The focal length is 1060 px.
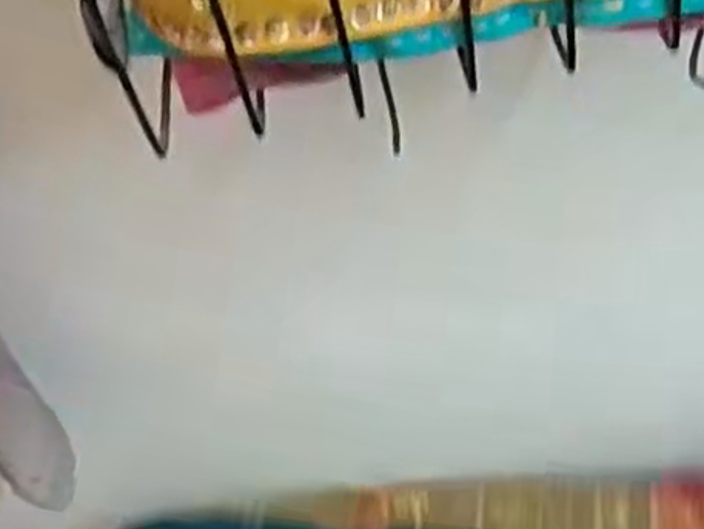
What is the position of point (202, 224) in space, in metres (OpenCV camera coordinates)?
(-0.063, -0.017, 0.458)

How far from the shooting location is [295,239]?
47.2 cm

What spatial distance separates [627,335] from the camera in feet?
1.634

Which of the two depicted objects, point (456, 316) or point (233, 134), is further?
point (456, 316)

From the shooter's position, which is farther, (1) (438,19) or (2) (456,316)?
(2) (456,316)

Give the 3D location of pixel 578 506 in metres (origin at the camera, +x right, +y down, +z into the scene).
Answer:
(0.122, 0.129, 0.573)

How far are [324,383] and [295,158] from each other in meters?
0.114

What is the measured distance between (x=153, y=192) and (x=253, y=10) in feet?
0.679

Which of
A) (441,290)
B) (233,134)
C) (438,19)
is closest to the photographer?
(438,19)

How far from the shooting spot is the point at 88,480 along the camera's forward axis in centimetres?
48.9

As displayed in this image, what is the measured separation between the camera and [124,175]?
43.3 centimetres

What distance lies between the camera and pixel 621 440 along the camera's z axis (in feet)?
1.711

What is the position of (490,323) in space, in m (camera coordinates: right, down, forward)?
(0.066, 0.028, 0.501)

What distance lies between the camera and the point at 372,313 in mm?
494

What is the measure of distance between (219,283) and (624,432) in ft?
0.690

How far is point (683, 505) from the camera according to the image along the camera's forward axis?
22.44 inches

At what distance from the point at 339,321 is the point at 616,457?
6.15 inches

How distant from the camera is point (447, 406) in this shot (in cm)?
51.7

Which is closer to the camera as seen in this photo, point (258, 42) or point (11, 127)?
point (258, 42)

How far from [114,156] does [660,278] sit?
0.809 ft

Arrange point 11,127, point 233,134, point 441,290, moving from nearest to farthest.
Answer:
1. point 11,127
2. point 233,134
3. point 441,290

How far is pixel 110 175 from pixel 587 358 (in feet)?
0.775

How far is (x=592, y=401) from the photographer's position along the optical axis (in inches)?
20.21
